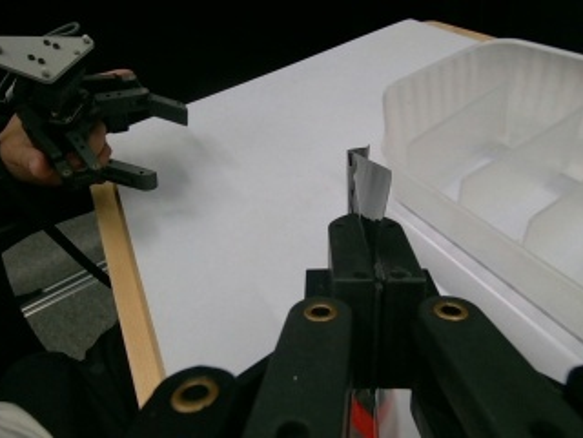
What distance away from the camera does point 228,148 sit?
0.46 m

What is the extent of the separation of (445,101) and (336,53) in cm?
30.7

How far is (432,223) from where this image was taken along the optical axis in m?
0.29

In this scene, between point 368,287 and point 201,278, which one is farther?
point 201,278

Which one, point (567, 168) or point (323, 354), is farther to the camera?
point (567, 168)

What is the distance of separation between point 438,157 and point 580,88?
0.11 meters

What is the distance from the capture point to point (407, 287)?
0.07m

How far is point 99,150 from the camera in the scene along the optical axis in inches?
14.54

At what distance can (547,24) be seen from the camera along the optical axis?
1308mm

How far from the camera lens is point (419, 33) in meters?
0.58

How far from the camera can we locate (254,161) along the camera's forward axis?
16.92 inches

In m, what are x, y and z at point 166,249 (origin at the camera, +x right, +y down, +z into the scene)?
(-0.108, 0.026, 0.360)

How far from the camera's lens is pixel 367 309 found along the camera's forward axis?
76 mm

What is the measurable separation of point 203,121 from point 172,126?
1.62 inches

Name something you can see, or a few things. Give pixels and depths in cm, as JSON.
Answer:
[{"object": "tray", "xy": [571, 208], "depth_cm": 25.1}]

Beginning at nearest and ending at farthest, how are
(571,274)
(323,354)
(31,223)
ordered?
1. (323,354)
2. (571,274)
3. (31,223)

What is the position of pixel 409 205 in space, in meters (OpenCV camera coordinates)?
(0.096, -0.011, 0.315)

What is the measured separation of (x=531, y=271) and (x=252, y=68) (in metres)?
1.08
